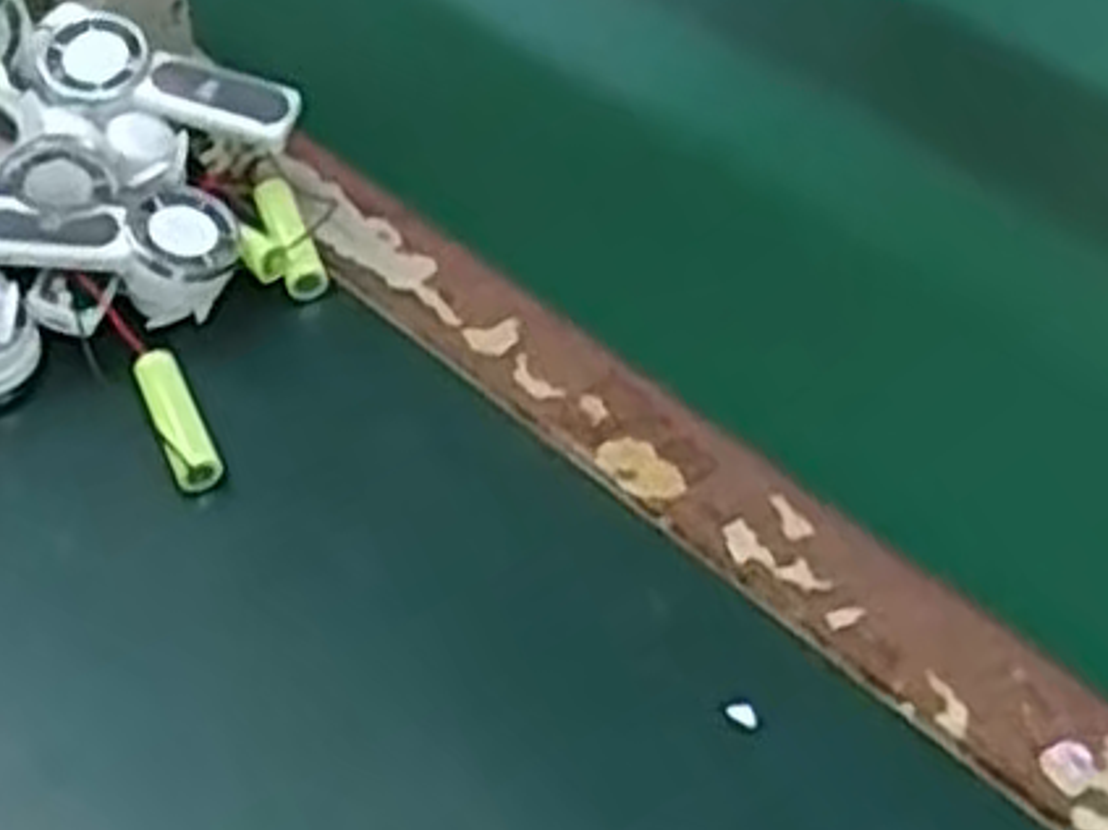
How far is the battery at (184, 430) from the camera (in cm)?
54.2
